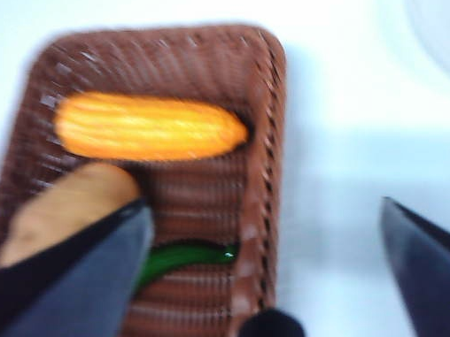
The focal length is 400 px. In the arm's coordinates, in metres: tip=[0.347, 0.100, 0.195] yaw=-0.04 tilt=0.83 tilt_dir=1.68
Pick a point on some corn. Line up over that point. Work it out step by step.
Corn: at (148, 127)
Spot straight below the gripper: (303, 279)
Gap right in the picture ≈ -0.099 m
Gap up in the picture ≈ 0.091 m
Picture right, in the arm's axes = (cos(yaw), sin(yaw)) = (cos(-0.04), sin(-0.04)) = (0.999, -0.040)
Picture up, in the arm's axes = (-sin(yaw), cos(yaw)) = (0.040, 0.999)
Move = gap right × picture right + gap up × picture up = -0.099 × (0.999, -0.040) + 0.091 × (0.040, 0.999) = (-0.095, 0.095) m
Goal = tip + move = (0.347, 0.100) + (-0.095, 0.095) = (0.252, 0.195) m
Distance to move = √((-0.095)² + 0.095²) = 0.134 m
Lined up before the move (within 0.02 m)? 0.134 ≥ 0.02, so no
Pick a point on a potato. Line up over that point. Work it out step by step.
Potato: at (68, 206)
Spot straight below the gripper: (303, 279)
Gap right in the picture ≈ -0.133 m
Gap up in the picture ≈ 0.034 m
Picture right, in the arm's axes = (cos(yaw), sin(yaw)) = (cos(-0.04), sin(-0.04)) = (0.999, -0.040)
Picture up, in the arm's axes = (-sin(yaw), cos(yaw)) = (0.040, 0.999)
Move = gap right × picture right + gap up × picture up = -0.133 × (0.999, -0.040) + 0.034 × (0.040, 0.999) = (-0.132, 0.039) m
Goal = tip + move = (0.347, 0.100) + (-0.132, 0.039) = (0.215, 0.139) m
Distance to move = √((-0.132)² + 0.039²) = 0.138 m
Lined up before the move (within 0.02 m)? 0.138 ≥ 0.02, so no
